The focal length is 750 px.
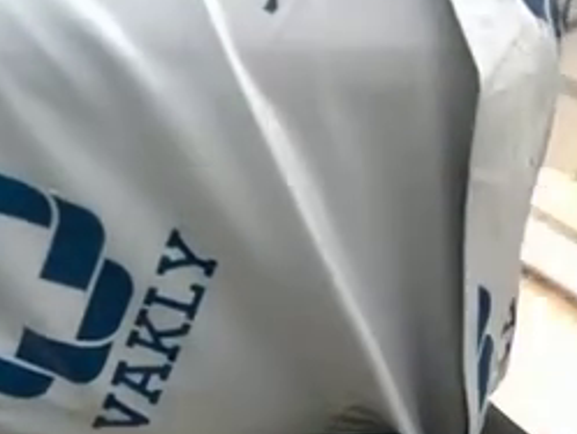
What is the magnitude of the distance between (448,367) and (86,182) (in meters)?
0.046

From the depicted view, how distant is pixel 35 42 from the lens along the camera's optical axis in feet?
0.268

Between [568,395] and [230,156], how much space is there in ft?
1.276

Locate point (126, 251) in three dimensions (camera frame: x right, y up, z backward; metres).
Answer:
(-0.018, -0.004, -0.086)

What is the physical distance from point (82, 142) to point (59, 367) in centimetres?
2.6

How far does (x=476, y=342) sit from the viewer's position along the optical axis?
0.083m

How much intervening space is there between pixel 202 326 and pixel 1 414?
2.6cm

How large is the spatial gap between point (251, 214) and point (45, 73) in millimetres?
25

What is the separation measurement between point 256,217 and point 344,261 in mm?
11

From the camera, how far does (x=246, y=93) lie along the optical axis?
3.16 inches

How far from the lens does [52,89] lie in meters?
0.082

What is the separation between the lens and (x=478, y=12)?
0.078 m

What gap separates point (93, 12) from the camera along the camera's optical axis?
8.2 centimetres

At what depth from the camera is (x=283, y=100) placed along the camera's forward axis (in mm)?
82

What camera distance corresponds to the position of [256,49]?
81 mm

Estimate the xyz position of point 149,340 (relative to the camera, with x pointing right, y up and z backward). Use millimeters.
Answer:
(-16, -14, -88)

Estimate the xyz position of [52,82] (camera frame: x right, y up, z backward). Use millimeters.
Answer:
(-24, 14, -82)

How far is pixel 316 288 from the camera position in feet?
0.273
